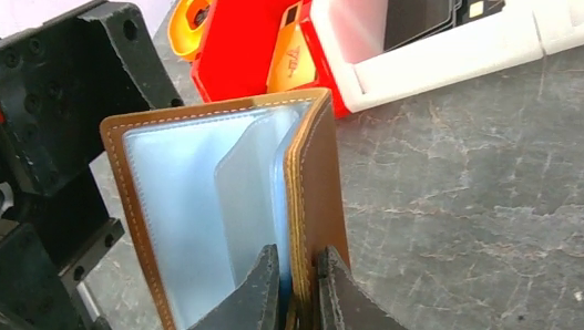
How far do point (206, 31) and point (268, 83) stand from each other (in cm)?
7.0

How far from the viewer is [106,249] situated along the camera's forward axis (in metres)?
0.205

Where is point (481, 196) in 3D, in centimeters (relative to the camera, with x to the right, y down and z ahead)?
(10.5, 1.8, 26.1)

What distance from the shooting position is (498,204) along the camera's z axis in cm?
25.3

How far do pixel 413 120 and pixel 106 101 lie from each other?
0.655 feet

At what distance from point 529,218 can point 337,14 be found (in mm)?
169

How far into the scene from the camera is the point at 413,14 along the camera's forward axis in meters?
0.344

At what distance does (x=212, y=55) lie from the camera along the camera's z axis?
1.273 feet

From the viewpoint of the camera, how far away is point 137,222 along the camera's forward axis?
183mm

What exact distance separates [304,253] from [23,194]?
0.113m

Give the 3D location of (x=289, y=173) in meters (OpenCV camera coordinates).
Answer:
(0.000, 0.002, 0.115)

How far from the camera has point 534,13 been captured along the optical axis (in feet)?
0.777

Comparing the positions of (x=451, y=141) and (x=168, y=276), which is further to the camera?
(x=451, y=141)

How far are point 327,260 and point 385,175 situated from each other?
196 millimetres

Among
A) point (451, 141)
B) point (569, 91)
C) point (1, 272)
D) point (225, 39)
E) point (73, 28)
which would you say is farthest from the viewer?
point (225, 39)

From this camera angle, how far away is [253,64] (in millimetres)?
424

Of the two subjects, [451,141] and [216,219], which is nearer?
[216,219]

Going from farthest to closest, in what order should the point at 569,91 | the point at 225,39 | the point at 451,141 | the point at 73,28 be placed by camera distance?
the point at 225,39 > the point at 451,141 > the point at 569,91 > the point at 73,28

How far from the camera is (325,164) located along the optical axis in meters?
0.146

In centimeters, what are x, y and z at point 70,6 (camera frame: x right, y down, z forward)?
(-30.9, -22.1, 69.4)

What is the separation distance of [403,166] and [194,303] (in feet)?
0.553

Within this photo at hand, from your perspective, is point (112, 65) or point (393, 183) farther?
point (393, 183)

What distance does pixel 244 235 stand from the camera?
7.00 inches
